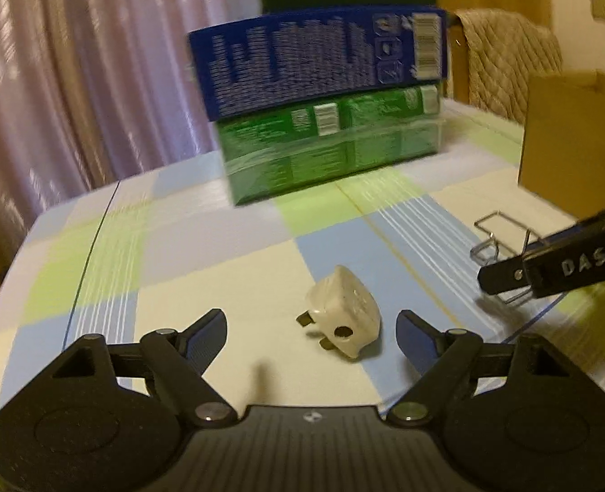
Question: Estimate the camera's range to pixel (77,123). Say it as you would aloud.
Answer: Ninety-six centimetres.

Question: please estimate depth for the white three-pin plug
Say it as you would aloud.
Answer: Seventeen centimetres.

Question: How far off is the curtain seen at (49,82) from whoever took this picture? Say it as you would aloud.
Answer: Eighty-six centimetres.

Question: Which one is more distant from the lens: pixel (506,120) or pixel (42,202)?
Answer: Pixel (42,202).

